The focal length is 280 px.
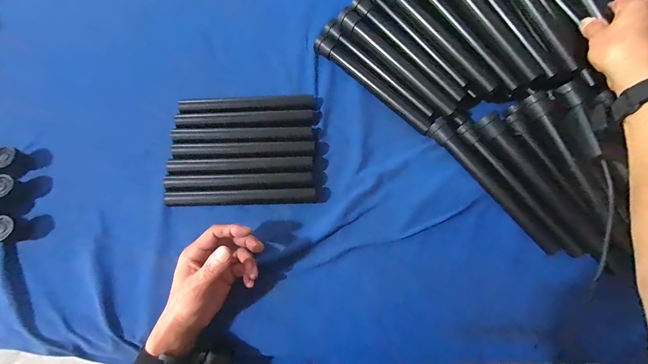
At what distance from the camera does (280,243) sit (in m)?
0.417

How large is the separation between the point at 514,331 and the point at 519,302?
0.040 m

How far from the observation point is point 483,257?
1.409 feet

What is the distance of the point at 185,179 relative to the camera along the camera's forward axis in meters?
0.426

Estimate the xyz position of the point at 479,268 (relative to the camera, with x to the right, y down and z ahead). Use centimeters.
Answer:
(23.8, 13.2, 42.9)

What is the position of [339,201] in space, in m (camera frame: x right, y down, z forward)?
(0.024, 0.031, 0.433)

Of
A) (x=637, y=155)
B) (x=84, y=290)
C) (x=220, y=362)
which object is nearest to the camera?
(x=637, y=155)

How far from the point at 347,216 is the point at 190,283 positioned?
0.224 meters

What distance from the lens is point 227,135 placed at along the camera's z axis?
18.02 inches

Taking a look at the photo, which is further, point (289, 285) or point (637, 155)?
point (289, 285)

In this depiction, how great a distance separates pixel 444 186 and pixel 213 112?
1.275 ft

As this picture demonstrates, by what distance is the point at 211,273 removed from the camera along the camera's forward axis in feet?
1.028

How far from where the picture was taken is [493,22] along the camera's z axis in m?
0.437

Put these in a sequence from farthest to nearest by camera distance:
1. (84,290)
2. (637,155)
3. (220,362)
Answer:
1. (84,290)
2. (220,362)
3. (637,155)

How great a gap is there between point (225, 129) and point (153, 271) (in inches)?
9.29

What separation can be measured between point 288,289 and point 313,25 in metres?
0.486

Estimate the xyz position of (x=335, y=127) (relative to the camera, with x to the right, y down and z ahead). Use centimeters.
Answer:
(2.0, -9.1, 47.2)

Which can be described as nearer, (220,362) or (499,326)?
(220,362)

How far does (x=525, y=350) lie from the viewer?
1.281 feet

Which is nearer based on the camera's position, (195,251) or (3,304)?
(195,251)

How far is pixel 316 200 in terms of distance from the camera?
437mm

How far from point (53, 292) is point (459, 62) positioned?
689 millimetres

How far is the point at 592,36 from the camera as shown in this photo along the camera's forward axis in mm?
362
